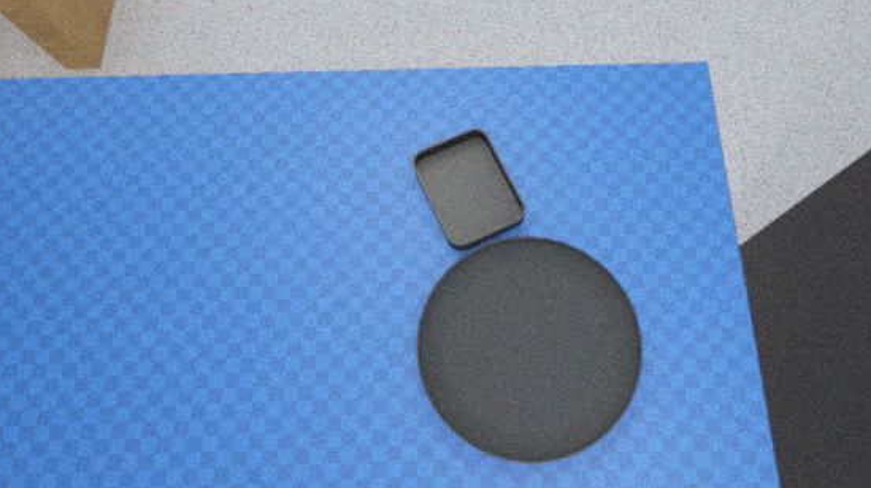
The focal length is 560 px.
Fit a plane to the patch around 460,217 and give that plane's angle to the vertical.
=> Around 90 degrees
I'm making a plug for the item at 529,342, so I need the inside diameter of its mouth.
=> Around 18.3 centimeters
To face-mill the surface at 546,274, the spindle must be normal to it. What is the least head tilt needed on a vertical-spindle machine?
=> Around 1 degree
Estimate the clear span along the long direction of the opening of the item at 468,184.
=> Around 9.7 centimeters
